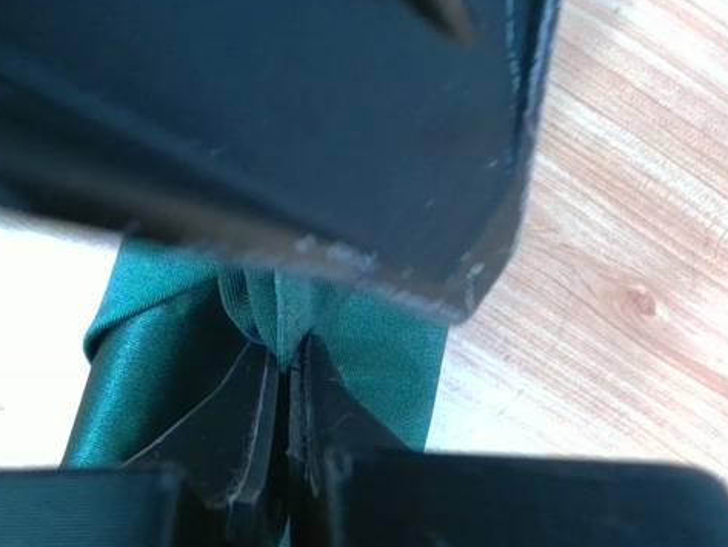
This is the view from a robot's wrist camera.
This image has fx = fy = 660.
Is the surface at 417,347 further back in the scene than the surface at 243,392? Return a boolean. true
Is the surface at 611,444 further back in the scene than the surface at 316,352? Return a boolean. true
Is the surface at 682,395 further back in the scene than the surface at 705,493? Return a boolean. true
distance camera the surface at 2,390 16.8 centimetres
